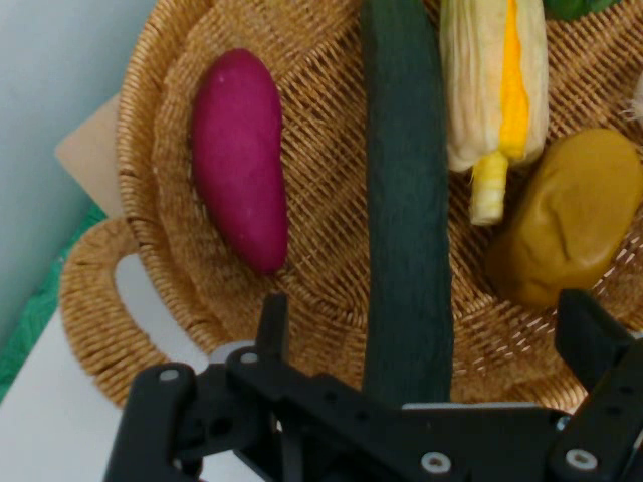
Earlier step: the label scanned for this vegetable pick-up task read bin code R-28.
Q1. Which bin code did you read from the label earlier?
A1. The bin code I read earlier was R-28.

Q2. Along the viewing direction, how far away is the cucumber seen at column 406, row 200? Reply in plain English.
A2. Relative to the camera, the cucumber seen at column 406, row 200 sits at a depth of 25.8 cm.

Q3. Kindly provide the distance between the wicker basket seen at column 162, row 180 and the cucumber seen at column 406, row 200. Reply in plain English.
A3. The cucumber seen at column 406, row 200 lies at a distance from the wicker basket seen at column 162, row 180 of about 12.2 cm.

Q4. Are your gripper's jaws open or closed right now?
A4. My gripper's jaws are open, with a wide gap between them.

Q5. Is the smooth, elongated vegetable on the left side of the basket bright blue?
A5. No, it is a purplish-magenta colour, not blue.

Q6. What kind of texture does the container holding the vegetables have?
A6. It has a woven, wicker-like texture.

